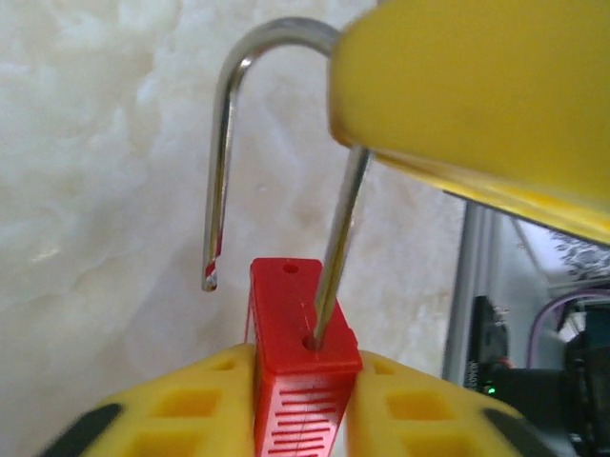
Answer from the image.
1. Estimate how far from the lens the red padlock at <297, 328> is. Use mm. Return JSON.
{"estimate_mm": 85}
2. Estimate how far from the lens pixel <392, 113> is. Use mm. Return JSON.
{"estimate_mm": 46}
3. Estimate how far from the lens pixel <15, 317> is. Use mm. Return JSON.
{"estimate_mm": 110}
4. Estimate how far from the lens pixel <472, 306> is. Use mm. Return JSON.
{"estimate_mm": 370}
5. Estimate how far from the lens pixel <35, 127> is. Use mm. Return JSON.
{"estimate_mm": 125}
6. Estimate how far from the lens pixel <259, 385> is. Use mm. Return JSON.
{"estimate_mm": 80}
